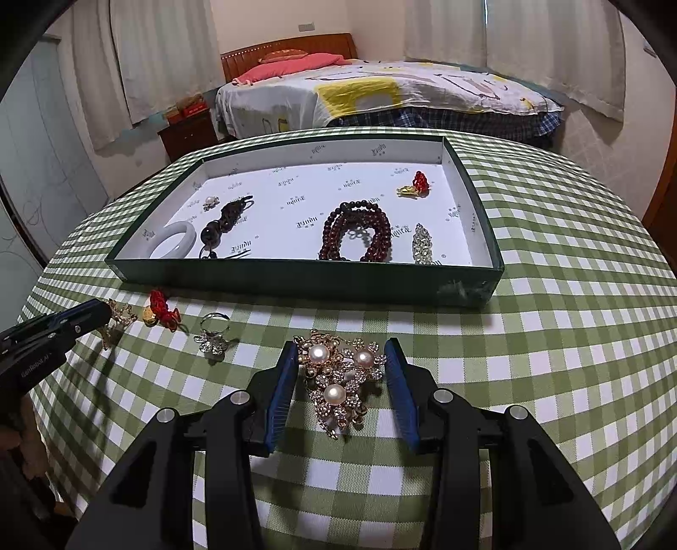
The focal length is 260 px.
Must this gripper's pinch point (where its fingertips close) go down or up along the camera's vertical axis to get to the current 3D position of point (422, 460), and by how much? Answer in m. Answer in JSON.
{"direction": "down", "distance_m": 0.046}

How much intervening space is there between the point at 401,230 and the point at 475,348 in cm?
10.7

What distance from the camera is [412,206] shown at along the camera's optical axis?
218 millimetres

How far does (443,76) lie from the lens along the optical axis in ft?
2.29

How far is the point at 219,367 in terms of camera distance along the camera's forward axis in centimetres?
13.9

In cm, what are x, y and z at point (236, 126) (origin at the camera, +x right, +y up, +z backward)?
(-67.2, 99.4, -133.3)

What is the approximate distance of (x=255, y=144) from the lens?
1.537 ft

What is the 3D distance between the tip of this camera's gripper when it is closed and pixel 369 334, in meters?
0.02

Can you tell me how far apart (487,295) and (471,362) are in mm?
39

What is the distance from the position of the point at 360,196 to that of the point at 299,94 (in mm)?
466

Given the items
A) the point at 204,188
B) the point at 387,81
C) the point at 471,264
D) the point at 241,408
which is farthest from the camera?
the point at 387,81

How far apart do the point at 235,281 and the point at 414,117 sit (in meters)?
0.64

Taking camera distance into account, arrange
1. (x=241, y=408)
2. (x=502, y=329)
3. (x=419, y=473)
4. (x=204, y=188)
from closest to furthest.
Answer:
(x=241, y=408), (x=419, y=473), (x=502, y=329), (x=204, y=188)

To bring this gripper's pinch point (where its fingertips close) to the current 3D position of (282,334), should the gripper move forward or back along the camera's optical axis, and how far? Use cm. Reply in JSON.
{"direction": "forward", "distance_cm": 2.2}

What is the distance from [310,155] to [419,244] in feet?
0.66

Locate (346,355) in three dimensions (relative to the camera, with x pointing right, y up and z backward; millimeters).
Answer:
(2, -34, -119)

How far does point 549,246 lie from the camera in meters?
0.17

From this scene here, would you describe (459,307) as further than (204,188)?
No

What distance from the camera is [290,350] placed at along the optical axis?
4.39 inches

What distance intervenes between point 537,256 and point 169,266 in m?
0.28

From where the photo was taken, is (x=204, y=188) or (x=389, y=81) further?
(x=389, y=81)

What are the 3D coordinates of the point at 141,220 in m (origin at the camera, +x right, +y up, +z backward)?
(-0.230, 0.072, -0.226)

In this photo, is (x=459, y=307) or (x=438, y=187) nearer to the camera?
(x=459, y=307)

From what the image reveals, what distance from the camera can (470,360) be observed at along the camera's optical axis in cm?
12.6

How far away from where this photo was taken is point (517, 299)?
14.5cm

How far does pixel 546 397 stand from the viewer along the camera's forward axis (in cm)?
10.1

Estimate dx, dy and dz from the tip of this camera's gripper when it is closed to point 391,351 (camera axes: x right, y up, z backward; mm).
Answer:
(21, 6, 17)
